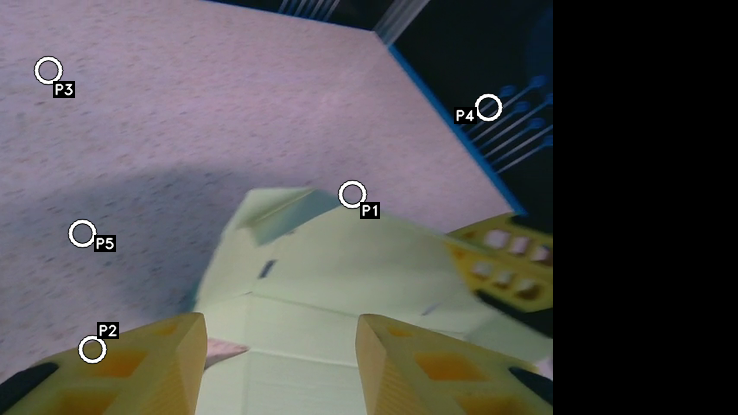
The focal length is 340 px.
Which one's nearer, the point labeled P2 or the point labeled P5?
the point labeled P2

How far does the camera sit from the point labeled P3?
27 cm

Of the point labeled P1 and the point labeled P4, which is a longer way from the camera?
the point labeled P4

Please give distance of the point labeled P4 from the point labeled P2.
72 cm

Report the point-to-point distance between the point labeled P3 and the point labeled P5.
15 cm

